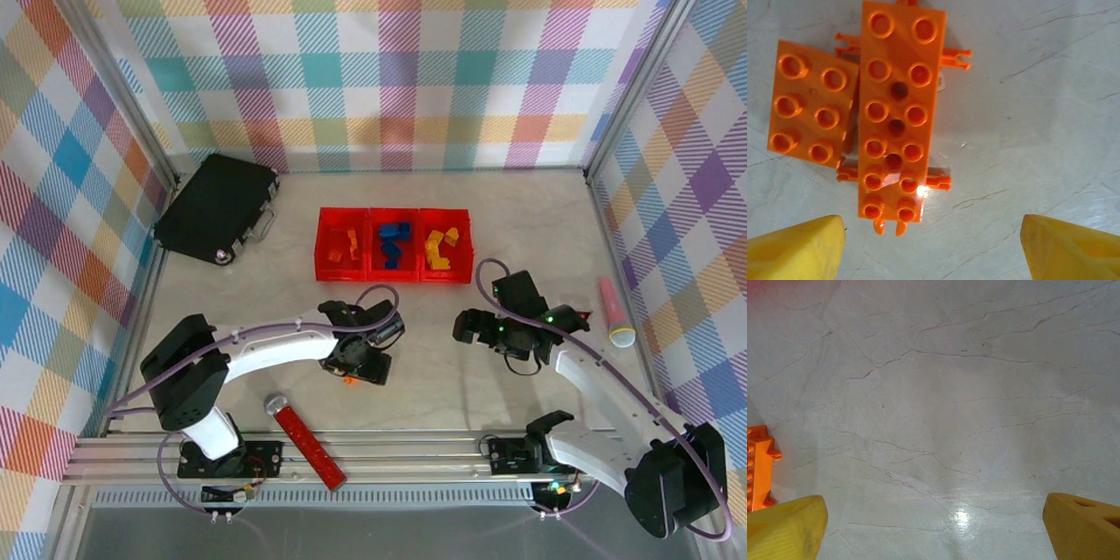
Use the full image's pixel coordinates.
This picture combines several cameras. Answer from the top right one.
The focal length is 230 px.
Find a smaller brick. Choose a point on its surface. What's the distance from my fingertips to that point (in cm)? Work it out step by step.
Where the fingertips would meet: pixel (932, 227), depth ≈ 9.3 cm
Smaller brick: pixel (811, 102), depth ≈ 9.3 cm
Forward = object depth − fingertip depth = 9.3 − 9.3 = 0.0 cm
Right of the fingertips ≈ -4.9 cm
Down from the fingertips ≈ -5.1 cm
Total distance = √(forward² + right² + down²) = √(0.0² + (-4.9)² + (-5.1)²) = 7.1 cm
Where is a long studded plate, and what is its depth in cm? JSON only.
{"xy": [898, 110], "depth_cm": 9.5}
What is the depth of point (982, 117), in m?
0.118
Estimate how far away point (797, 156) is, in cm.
10.1
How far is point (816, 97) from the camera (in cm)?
9.2
